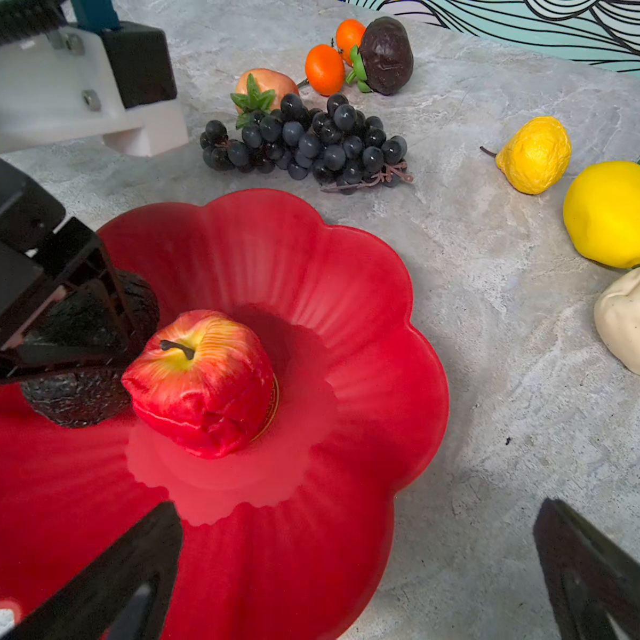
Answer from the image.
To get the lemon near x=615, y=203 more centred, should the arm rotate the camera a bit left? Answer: no
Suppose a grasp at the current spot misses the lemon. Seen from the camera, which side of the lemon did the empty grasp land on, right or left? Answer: left
